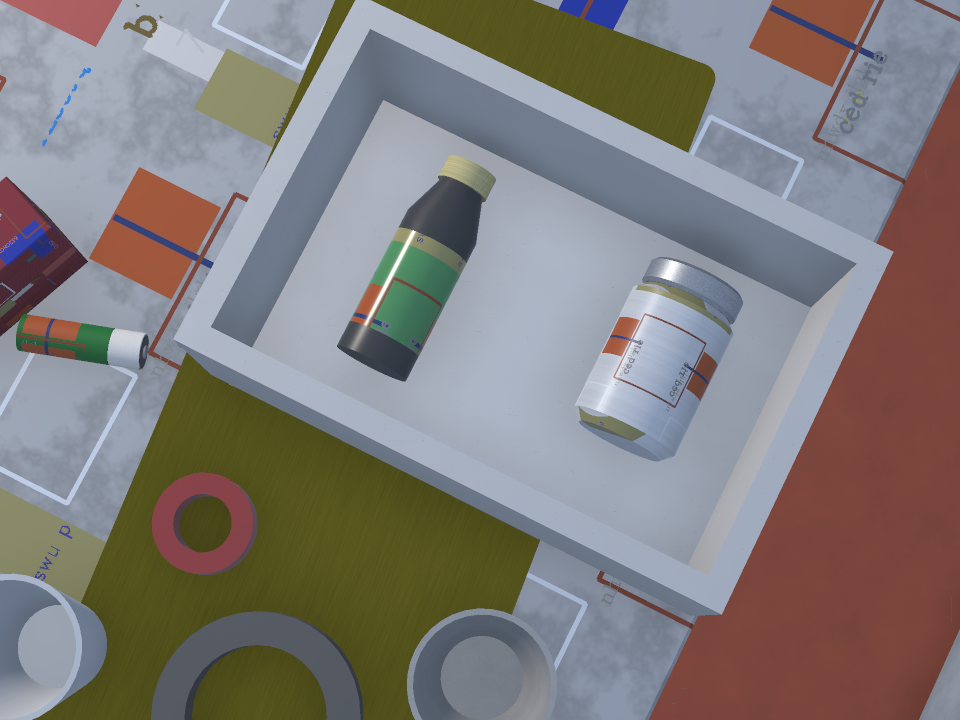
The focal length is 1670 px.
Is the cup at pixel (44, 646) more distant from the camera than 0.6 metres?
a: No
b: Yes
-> b: Yes
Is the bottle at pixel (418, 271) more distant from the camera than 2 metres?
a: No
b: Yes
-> a: No
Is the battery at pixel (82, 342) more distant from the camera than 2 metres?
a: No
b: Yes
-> a: No
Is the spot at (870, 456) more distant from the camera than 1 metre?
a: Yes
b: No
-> a: Yes
